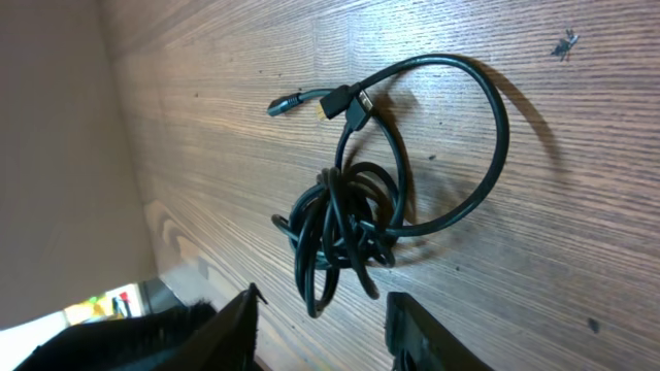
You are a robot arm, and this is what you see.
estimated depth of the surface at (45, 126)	63 centimetres
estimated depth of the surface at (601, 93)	14 centimetres
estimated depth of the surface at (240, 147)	37 centimetres
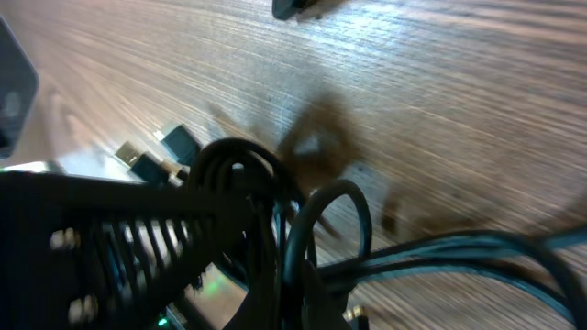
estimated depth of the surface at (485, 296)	12 centimetres
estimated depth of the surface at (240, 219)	13 centimetres
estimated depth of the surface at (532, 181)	10 centimetres
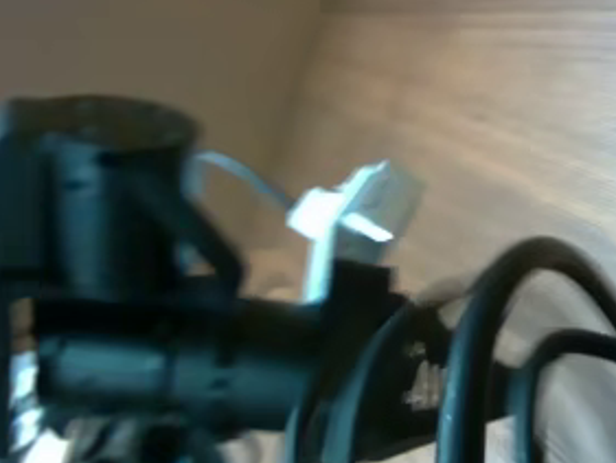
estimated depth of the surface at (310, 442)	28 centimetres
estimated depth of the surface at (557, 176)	46 centimetres
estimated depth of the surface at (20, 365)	28 centimetres
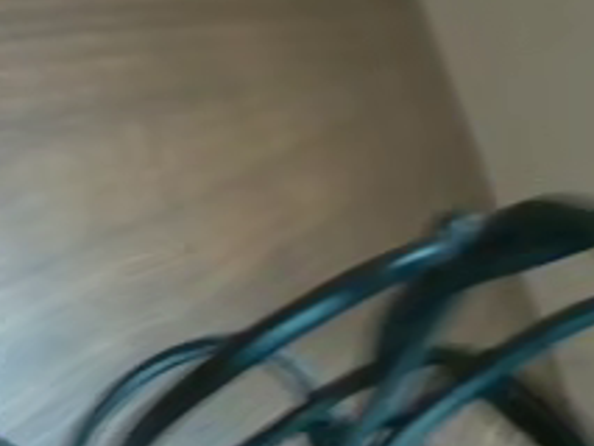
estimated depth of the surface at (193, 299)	47 centimetres
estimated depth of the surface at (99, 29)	46 centimetres
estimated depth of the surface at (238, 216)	52 centimetres
